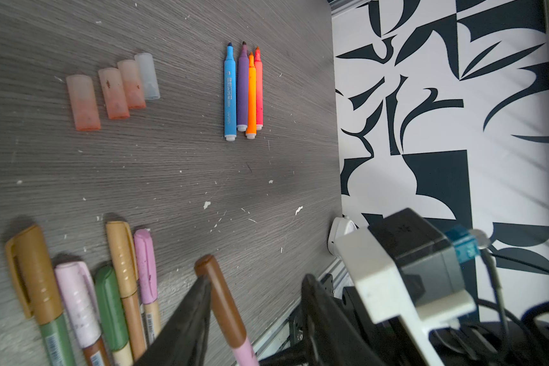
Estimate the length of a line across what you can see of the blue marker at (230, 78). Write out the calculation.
Actual span: about 12.4 cm
Edge pixels: (230, 42), (230, 141)
Apparent span = 141 - 42 = 99 px
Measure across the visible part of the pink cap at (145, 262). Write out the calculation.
Actual span: about 6.0 cm
Edge pixels: (141, 229), (151, 302)
Apparent span = sqrt((151 - 141)^2 + (302 - 229)^2) = 74 px
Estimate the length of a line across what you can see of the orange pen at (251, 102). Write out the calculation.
Actual span: about 10.4 cm
Edge pixels: (250, 139), (254, 64)
Apparent span = sqrt((254 - 250)^2 + (139 - 64)^2) = 75 px
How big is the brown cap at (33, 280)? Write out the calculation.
Actual span: about 5.7 cm
Edge pixels: (21, 232), (45, 324)
Apparent span = sqrt((45 - 21)^2 + (324 - 232)^2) = 95 px
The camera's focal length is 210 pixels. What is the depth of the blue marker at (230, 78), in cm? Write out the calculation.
Distance from the camera = focal length * actual span / apparent span = 210 * 12.4 / 99 = 26.3 cm
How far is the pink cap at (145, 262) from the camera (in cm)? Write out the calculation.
Distance from the camera = focal length * actual span / apparent span = 210 * 6.0 / 74 = 17.0 cm
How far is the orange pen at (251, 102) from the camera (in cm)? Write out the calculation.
Distance from the camera = focal length * actual span / apparent span = 210 * 10.4 / 75 = 29.1 cm
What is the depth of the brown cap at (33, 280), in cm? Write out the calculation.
Distance from the camera = focal length * actual span / apparent span = 210 * 5.7 / 95 = 12.6 cm
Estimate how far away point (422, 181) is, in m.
0.586
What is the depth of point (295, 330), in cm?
37.7
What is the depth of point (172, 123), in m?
0.223
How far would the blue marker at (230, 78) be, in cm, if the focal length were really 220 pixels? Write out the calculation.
Distance from the camera = focal length * actual span / apparent span = 220 * 12.4 / 99 = 27.6 cm
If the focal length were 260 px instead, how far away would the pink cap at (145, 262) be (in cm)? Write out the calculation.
Distance from the camera = focal length * actual span / apparent span = 260 * 6.0 / 74 = 21.1 cm
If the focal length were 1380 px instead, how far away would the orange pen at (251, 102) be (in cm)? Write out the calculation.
Distance from the camera = focal length * actual span / apparent span = 1380 * 10.4 / 75 = 191.4 cm
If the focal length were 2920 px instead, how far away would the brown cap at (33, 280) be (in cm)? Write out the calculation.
Distance from the camera = focal length * actual span / apparent span = 2920 * 5.7 / 95 = 175.2 cm
